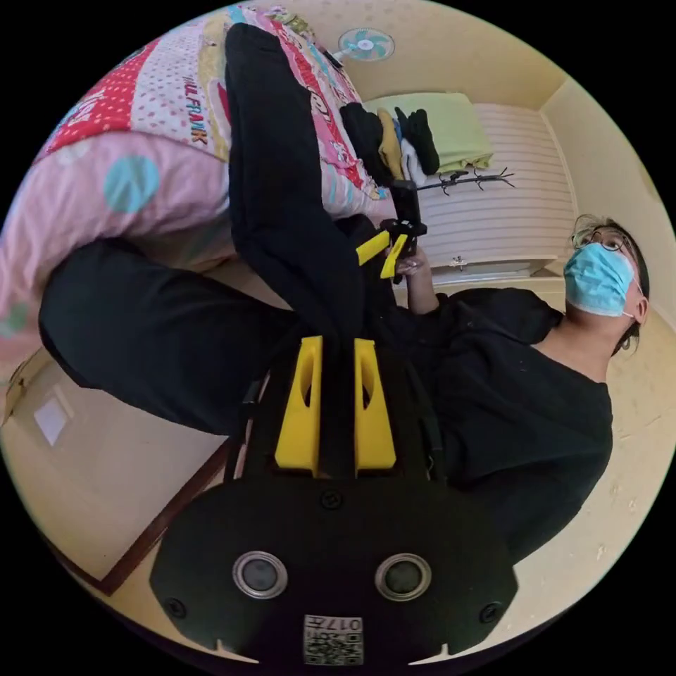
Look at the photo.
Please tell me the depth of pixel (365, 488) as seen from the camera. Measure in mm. 49 millimetres
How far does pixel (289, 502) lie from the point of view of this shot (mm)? 45 millimetres
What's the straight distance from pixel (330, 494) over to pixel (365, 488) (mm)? 10 millimetres
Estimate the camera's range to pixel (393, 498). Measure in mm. 46 millimetres
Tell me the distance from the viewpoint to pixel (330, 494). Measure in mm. 48 millimetres
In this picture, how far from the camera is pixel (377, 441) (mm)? 68 millimetres
